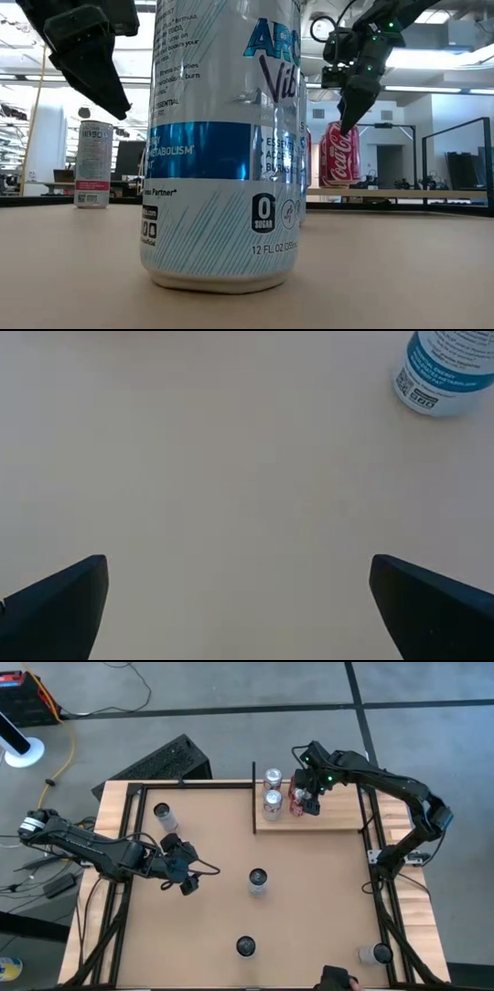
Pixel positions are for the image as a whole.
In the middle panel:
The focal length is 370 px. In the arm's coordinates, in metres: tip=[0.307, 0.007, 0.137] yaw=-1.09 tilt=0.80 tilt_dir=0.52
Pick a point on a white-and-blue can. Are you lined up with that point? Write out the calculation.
White-and-blue can: at (464, 356)
Where the gripper would land if lowered vertically: (233, 626)
Error right in the image ≈ 0.126 m
Error up in the image ≈ 0.124 m
Image right, in the arm's axes = (cos(yaw), sin(yaw)) = (cos(-1.09), sin(-1.09)) = (0.462, -0.887)
Image up, in the arm's axes = (-sin(yaw), cos(yaw)) = (0.887, 0.462)
Move = error right × image right + error up × image up = 0.126 × (0.462, -0.887) + 0.124 × (0.887, 0.462) = (0.168, -0.054) m
Goal = tip + move = (0.307, 0.007) + (0.168, -0.054) = (0.475, -0.047) m
Length of the move = √(0.168² + (-0.054)²) = 0.176 m
Lined up (within 0.02 m)? 0.176 ≥ 0.02, so no
